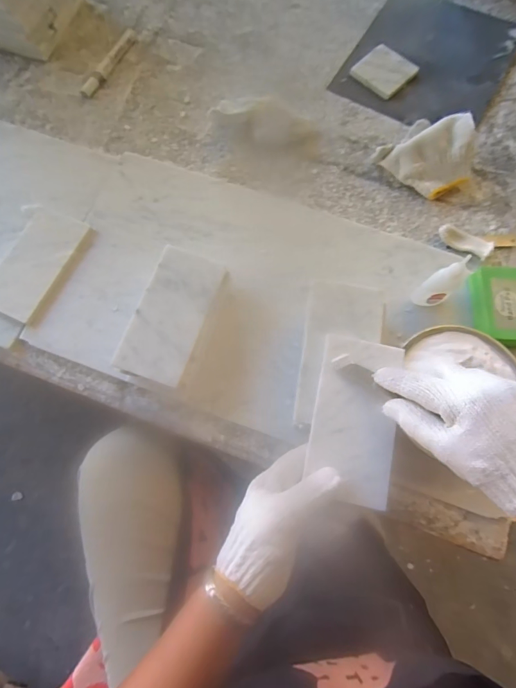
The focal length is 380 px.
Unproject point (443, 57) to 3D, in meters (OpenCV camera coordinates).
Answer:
(0.295, -0.456, 0.616)

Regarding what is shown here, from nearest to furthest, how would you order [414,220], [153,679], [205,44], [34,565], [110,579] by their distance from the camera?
[153,679], [110,579], [414,220], [205,44], [34,565]

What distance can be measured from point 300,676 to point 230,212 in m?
0.496

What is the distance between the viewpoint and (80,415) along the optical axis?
1.348m

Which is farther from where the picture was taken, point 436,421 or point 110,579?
point 110,579

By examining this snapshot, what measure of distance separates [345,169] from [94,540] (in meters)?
0.581

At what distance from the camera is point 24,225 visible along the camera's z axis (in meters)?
0.523

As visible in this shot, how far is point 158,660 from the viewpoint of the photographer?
288 millimetres

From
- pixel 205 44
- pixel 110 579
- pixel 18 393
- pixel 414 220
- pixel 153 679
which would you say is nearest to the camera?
pixel 153 679

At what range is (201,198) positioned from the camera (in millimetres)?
530

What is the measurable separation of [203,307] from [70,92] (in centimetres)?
44.2

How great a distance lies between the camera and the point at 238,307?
0.486 metres

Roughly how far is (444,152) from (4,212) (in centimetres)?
59.8

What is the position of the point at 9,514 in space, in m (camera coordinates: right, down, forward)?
(-0.794, 0.546, 1.212)

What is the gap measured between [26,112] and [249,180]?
357 millimetres

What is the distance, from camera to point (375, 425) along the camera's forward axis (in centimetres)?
35.0

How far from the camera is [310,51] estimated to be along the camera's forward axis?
60.9 cm

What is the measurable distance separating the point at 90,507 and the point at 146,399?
143mm

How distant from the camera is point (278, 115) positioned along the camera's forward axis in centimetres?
56.1

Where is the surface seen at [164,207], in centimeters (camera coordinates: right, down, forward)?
(-12.8, -18.6, 52.6)

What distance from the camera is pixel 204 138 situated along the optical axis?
0.568 meters

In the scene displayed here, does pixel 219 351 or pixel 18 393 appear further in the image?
pixel 18 393

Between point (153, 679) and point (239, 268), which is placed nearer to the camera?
point (153, 679)
